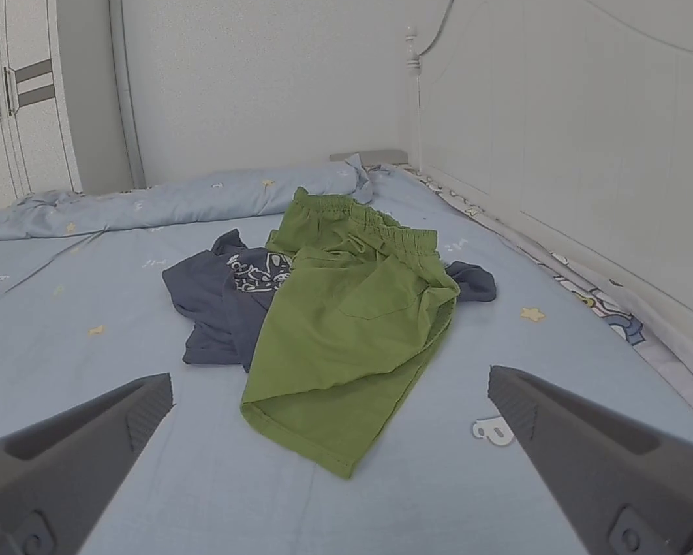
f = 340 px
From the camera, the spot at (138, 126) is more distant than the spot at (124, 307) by 1119mm.
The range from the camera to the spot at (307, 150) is 1797mm.
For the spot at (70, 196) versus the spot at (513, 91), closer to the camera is the spot at (513, 91).
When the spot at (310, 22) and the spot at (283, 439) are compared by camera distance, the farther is the spot at (310, 22).
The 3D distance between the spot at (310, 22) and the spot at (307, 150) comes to 715mm.
